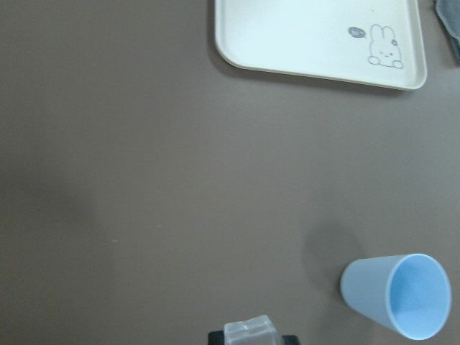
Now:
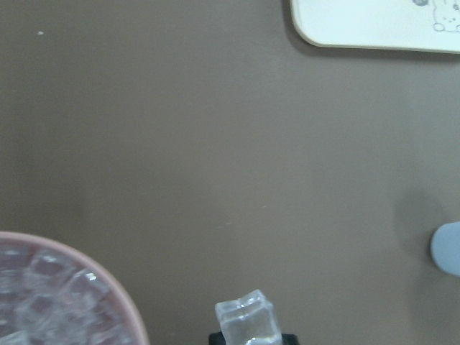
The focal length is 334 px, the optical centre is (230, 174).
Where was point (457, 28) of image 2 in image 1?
[393, 63]
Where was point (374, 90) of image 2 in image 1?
[297, 116]
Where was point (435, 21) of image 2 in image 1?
[371, 55]
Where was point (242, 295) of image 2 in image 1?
[121, 317]
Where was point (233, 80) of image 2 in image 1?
[143, 94]
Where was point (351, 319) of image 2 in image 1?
out of view
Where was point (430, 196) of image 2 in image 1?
[345, 229]
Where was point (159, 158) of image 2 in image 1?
[49, 166]
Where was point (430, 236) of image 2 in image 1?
[341, 270]
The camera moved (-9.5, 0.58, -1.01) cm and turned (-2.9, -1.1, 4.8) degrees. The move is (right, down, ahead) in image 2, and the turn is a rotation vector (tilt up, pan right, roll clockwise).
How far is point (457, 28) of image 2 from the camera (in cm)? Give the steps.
Same point in image 1: (393, 63)
Lens distortion: small
Without the rotation = (393, 63) rotated by (2.9, 1.1, -4.8) degrees = (393, 29)
Shift in x = 393 - 457 = -64 px
Pixels from centre = 393 - 230 = 163 px
Depth = (focal length * move right - pixels from centre * move ahead) / shift = (334 * (-9.5) - 163 * (-1.01)) / (-64) = (-3173 - (-164.63)) / (-64) = -3008.37 / (-64) = 47.0 cm
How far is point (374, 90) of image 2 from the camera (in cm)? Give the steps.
Same point in image 1: (297, 116)
Lens distortion: small
Without the rotation = (297, 116) rotated by (2.9, 1.1, -4.8) degrees = (299, 92)
Shift in x = 299 - 374 = -75 px
Pixels from centre = 299 - 230 = 69 px
Depth = (focal length * move right - pixels from centre * move ahead) / shift = (334 * (-9.5) - 69 * (-1.01)) / (-75) = (-3173 - (-69.69)) / (-75) = -3103.31 / (-75) = 41.4 cm
